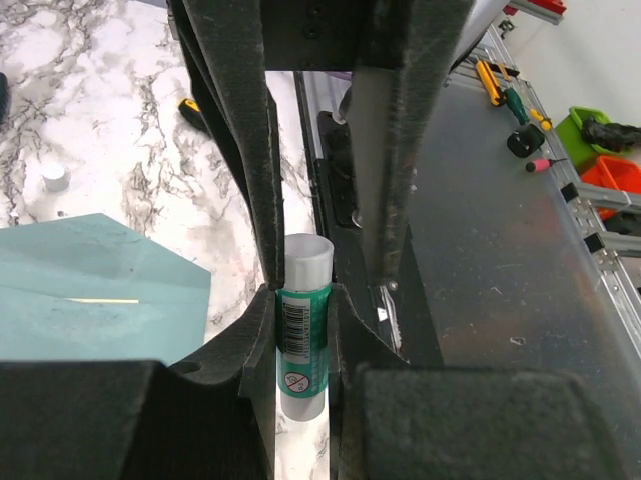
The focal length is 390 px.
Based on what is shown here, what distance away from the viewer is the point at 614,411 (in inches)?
21.29

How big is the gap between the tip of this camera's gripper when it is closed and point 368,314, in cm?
32.7

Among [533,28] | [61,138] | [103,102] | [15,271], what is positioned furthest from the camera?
[533,28]

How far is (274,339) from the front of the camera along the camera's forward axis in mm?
92

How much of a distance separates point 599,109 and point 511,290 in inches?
87.22

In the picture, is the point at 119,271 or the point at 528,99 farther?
the point at 528,99

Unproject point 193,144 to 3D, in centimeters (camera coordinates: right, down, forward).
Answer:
(-16.2, -12.5, 48.7)

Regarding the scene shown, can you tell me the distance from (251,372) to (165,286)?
348mm

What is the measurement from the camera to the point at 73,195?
399 millimetres

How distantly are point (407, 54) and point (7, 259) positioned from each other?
1.317 feet

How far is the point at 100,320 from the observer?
35.1 centimetres

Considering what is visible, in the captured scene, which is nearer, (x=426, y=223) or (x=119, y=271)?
(x=119, y=271)

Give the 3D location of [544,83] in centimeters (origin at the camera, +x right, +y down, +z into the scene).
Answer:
(138.2, -101.3, 243.5)

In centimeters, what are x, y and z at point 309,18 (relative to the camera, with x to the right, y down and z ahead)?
(-0.4, -7.0, 12.0)

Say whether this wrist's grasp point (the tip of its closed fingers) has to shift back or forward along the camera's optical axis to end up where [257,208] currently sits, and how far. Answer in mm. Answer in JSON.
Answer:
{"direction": "back", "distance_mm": 49}

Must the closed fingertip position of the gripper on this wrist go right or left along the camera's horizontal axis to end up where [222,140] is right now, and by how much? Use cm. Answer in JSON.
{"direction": "left", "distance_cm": 2.6}

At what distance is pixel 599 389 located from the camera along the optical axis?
55.0 cm

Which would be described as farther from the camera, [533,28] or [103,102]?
[533,28]

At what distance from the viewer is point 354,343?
0.089 metres

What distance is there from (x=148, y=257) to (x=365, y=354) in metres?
0.348

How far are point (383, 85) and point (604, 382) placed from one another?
0.650m

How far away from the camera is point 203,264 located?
0.418 m

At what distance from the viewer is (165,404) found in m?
0.033

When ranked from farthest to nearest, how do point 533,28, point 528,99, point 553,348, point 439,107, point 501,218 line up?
point 533,28
point 528,99
point 439,107
point 501,218
point 553,348

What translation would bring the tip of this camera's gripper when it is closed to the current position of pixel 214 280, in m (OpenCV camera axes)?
(-0.108, 0.019, 0.265)

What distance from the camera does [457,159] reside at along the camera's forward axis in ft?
2.222

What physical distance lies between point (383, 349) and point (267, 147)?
0.054m
